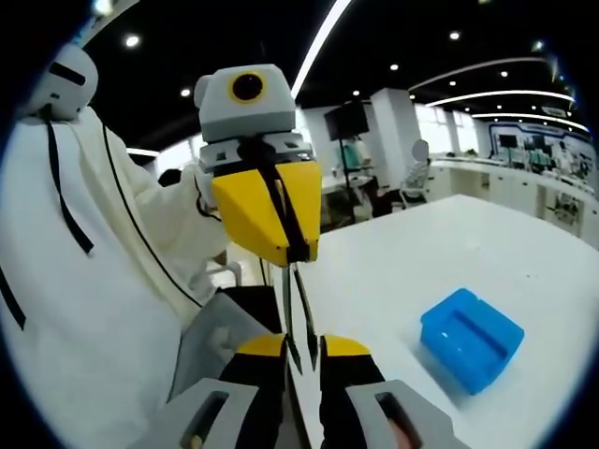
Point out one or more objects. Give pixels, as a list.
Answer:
- tweezers (288, 313)
- blue container (472, 336)
- white tabletop (524, 252)

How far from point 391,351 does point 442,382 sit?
0.355ft

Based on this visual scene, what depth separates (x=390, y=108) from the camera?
10.096ft

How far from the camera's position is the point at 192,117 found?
309.4cm

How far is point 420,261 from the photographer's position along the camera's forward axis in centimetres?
46.8

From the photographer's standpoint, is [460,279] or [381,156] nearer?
[460,279]

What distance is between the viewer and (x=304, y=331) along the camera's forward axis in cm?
36.2

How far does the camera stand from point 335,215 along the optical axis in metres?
2.80

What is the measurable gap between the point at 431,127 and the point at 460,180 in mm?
2839

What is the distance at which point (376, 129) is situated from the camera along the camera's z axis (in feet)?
13.24

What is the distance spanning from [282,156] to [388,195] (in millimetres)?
2363

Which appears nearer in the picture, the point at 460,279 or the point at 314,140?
the point at 460,279

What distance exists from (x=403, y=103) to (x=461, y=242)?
4.20 meters

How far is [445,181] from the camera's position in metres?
2.52

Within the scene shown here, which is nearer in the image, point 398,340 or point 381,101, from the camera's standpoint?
point 398,340

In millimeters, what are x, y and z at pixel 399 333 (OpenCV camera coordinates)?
(172, 165, 293)

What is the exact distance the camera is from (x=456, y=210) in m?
0.70

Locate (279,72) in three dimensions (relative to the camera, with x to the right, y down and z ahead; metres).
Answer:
(-0.017, -0.130, 0.112)
